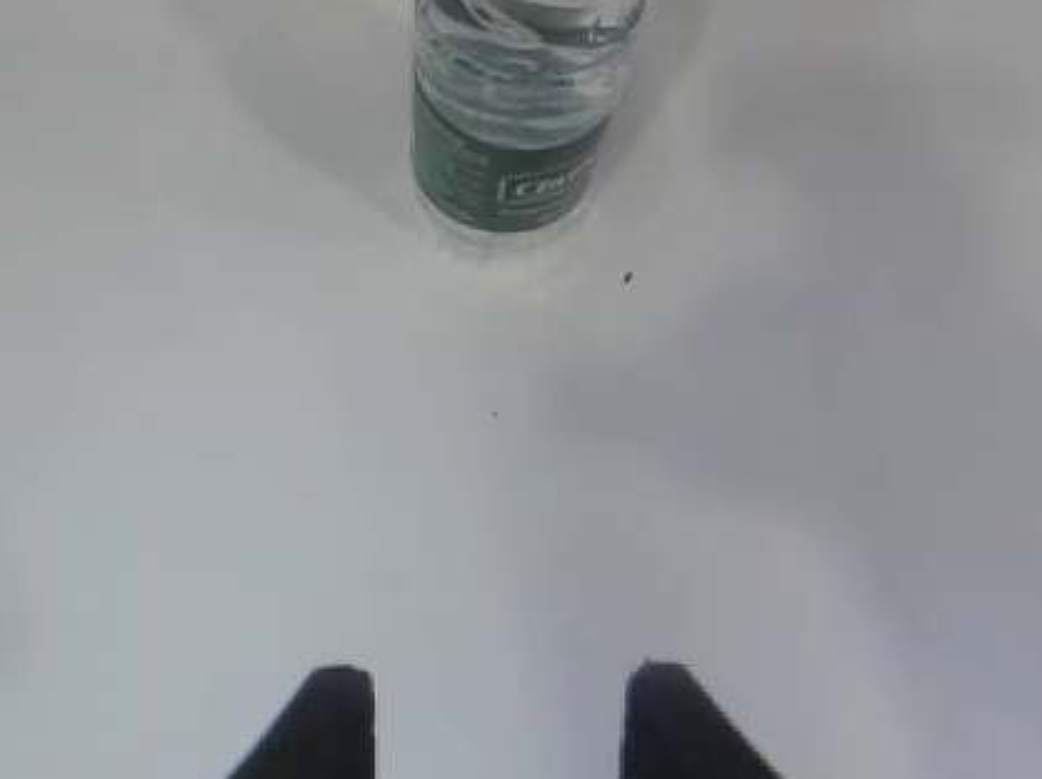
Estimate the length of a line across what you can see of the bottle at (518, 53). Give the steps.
Actual size ≈ 5.7 cm
Edges: (413, 53), (630, 53)
Apparent size = 630 - 413 = 217 px
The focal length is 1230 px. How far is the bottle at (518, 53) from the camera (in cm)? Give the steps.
Distance from the camera = focal length * actual size / apparent size = 1230 * 5.7 / 217 = 32.3 cm
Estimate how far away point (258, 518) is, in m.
0.386
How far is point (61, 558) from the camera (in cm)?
37.9
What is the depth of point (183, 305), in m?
0.404
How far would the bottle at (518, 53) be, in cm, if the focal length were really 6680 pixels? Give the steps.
Distance from the camera = focal length * actual size / apparent size = 6680 * 5.7 / 217 = 175.5 cm
